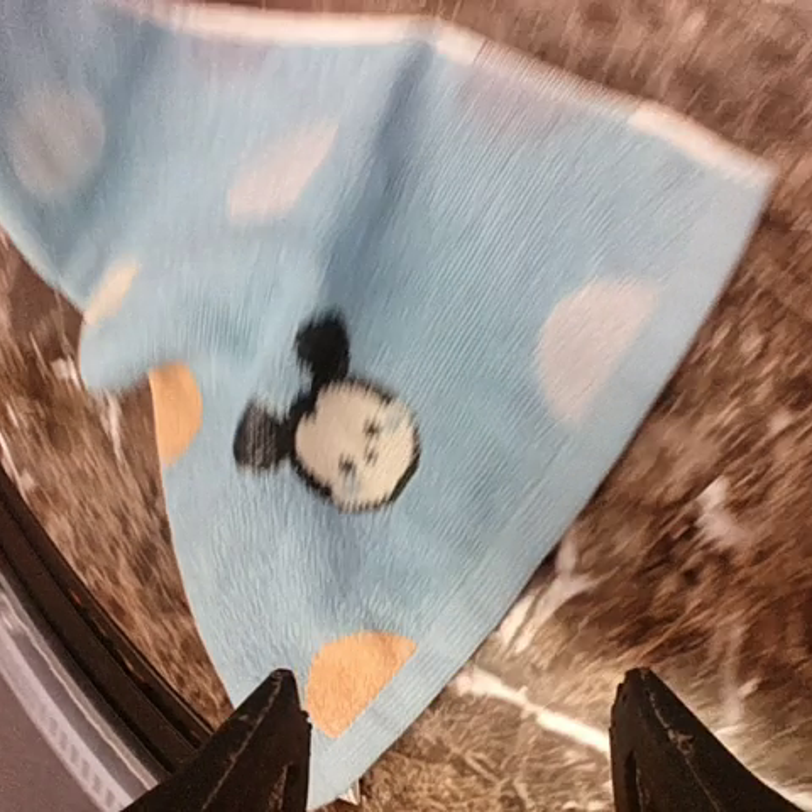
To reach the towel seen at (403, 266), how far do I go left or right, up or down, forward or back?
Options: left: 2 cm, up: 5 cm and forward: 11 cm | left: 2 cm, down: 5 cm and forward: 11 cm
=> left: 2 cm, up: 5 cm and forward: 11 cm
